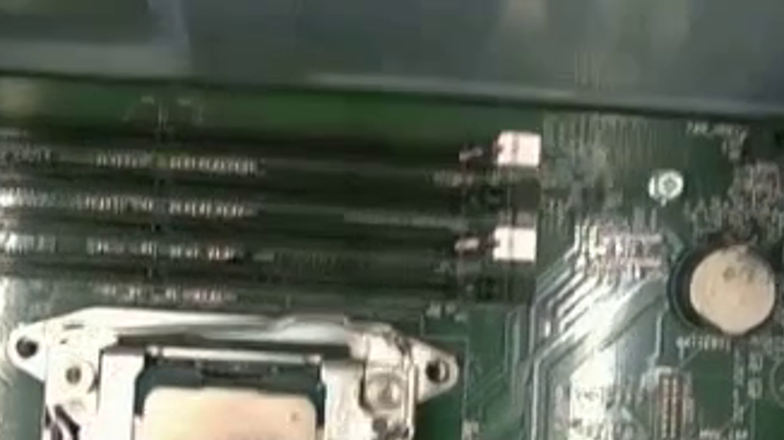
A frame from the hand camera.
With the camera unmoved, the horizontal direction the cpu cover at pixel (x=217, y=373) must move in to be centred is right.
The horizontal direction the coin battery must move in the image to reach the cpu cover at pixel (x=217, y=373) is left.
The coin battery is the target; the vertical direction the cpu cover at pixel (x=217, y=373) needs to travel in the image is up.
